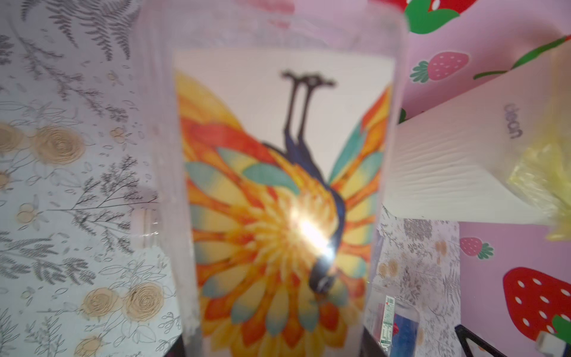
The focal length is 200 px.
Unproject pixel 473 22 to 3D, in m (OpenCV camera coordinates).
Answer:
(0.337, -0.266, 0.344)

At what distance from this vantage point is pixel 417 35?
38.1cm

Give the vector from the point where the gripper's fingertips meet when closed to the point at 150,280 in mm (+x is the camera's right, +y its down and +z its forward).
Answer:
(-149, 51, 142)

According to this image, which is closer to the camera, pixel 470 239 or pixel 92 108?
pixel 92 108

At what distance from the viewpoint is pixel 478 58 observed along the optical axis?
0.388 m

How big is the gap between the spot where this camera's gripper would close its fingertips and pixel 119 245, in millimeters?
221

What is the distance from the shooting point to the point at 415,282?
51.6 centimetres

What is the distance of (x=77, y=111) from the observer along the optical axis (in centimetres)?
22.1

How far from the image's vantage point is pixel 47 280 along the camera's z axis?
194 millimetres

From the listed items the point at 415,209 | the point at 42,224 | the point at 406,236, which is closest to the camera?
the point at 42,224

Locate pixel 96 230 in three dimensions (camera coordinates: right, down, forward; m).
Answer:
(-0.197, 0.043, 0.217)

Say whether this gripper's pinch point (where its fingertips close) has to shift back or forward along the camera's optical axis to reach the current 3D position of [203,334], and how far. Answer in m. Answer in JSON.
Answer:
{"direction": "back", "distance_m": 0.038}

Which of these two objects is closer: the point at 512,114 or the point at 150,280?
the point at 150,280

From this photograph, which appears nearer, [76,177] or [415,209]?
[76,177]

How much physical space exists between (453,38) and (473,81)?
11.9cm

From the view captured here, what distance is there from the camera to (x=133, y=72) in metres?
0.253

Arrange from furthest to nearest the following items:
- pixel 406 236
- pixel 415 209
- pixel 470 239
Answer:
pixel 470 239, pixel 406 236, pixel 415 209

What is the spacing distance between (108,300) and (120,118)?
0.635 feet

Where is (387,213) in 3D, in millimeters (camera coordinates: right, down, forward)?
(271, 60, 490)

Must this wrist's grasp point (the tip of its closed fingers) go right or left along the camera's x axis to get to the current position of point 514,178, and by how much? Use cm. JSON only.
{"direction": "right", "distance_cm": 32.4}

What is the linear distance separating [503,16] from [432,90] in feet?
0.486

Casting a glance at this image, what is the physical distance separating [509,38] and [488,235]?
60.1 centimetres

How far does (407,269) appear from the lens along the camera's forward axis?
504mm

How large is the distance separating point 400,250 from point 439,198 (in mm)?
178

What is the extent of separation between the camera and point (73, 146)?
0.216 meters

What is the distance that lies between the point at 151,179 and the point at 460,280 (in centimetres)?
96.3

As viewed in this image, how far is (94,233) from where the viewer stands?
0.708 feet
